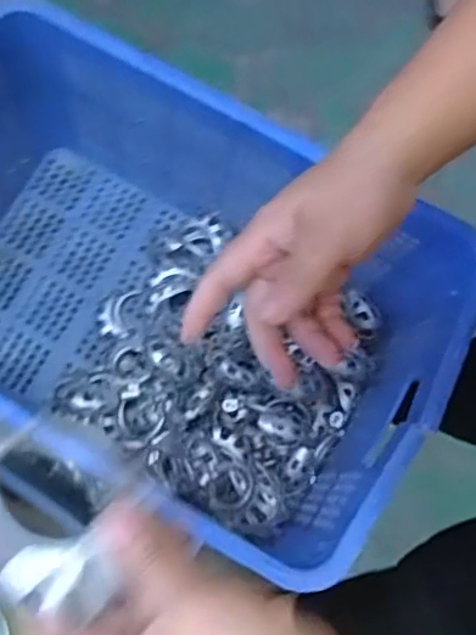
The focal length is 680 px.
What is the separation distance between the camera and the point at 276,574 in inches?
21.33

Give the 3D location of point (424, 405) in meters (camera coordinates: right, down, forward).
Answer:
(0.153, 0.076, 0.599)

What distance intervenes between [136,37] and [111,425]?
2.682ft

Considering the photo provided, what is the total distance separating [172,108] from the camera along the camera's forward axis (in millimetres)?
676

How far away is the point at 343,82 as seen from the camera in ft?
4.175

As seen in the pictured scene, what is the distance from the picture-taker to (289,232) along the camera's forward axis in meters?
0.354

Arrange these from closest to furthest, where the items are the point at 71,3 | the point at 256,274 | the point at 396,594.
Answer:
1. the point at 256,274
2. the point at 396,594
3. the point at 71,3

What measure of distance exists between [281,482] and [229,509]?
2.44 inches

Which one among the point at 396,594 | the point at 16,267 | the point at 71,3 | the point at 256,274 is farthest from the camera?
the point at 71,3

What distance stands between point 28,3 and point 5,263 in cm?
34.2

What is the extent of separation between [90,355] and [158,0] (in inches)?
31.82

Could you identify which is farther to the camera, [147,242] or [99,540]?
[147,242]

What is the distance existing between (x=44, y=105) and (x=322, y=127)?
60.7cm

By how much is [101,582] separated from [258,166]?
1.568ft

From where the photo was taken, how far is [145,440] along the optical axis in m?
0.763

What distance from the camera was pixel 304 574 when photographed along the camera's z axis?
1.785 feet

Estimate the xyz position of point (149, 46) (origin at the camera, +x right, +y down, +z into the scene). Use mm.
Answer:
(-173, -507, 1284)

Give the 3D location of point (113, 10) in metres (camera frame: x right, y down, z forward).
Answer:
(-0.243, -0.585, 1.298)

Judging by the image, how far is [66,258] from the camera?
87.3 centimetres

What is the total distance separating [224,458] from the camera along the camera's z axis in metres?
0.765

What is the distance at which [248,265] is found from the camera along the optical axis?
14.50 inches
